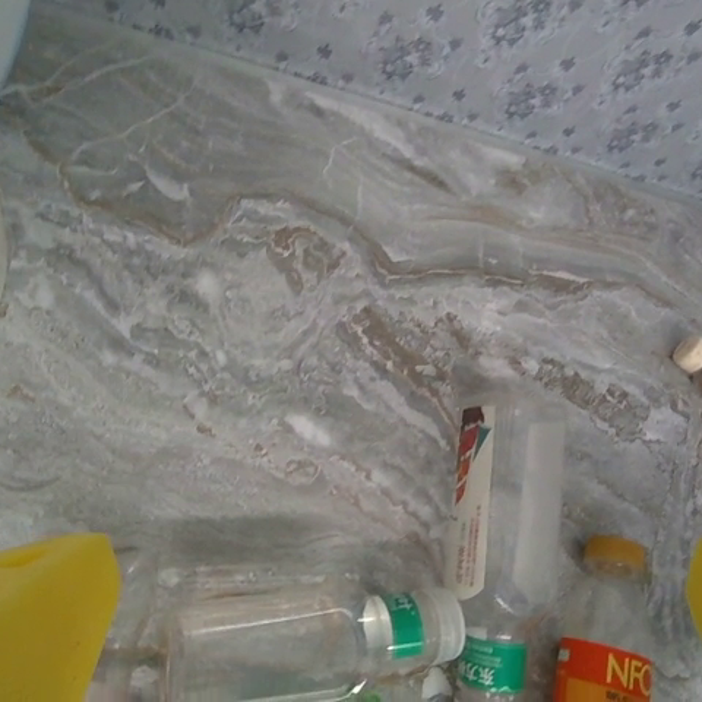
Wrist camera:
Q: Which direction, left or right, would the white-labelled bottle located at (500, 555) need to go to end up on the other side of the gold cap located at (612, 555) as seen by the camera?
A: right
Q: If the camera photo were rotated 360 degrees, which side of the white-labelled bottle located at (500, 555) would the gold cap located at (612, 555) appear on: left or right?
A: right
